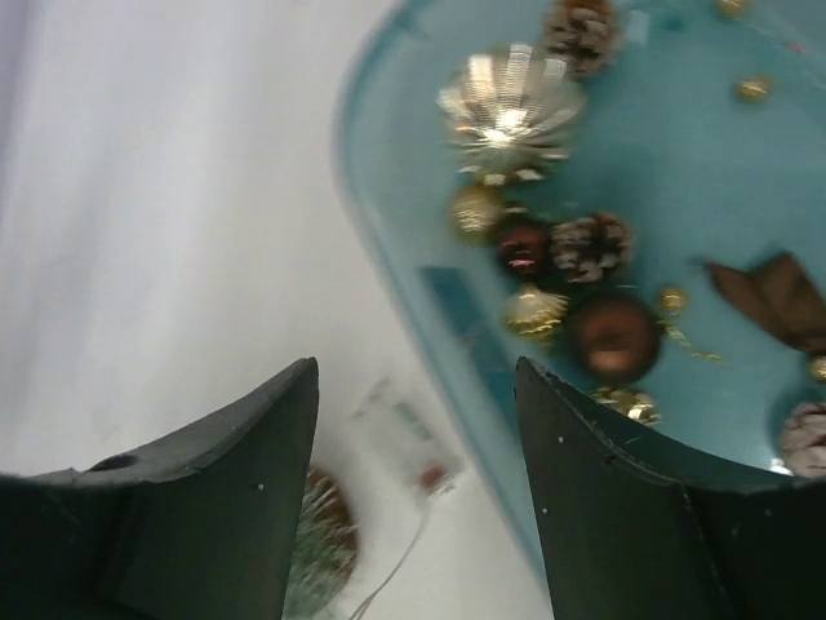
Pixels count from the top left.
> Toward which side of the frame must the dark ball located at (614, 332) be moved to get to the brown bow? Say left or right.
right
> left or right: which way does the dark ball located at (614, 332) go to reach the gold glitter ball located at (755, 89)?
right
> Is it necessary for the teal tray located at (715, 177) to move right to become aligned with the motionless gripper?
No
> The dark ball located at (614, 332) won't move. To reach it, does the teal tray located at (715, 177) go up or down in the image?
down
